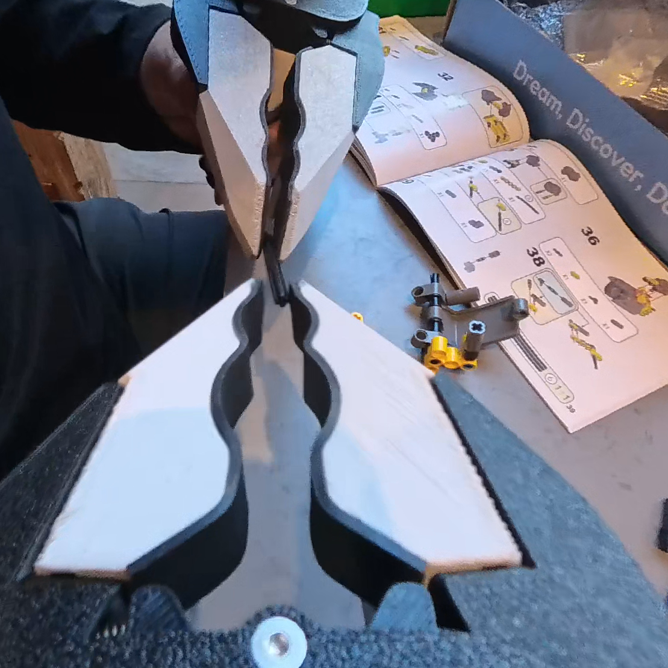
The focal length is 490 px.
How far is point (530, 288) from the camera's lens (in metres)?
0.291

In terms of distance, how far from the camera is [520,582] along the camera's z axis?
6.5 cm

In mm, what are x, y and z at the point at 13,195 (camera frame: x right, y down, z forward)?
(-162, -70, 227)

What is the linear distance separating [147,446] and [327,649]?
0.043 metres

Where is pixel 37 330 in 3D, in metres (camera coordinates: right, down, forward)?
(-0.141, -0.002, 0.215)

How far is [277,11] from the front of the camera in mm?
200

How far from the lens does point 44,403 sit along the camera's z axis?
215 millimetres

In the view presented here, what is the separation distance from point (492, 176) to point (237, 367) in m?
0.273

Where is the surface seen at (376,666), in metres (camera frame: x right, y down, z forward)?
(0.004, 0.034, 0.051)

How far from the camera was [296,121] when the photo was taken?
7.54 inches

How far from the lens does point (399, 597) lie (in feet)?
0.199

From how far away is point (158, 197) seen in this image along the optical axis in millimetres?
1200

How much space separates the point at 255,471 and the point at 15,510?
15.5 centimetres

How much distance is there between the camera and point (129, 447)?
7.7 centimetres

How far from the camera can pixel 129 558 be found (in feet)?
0.201
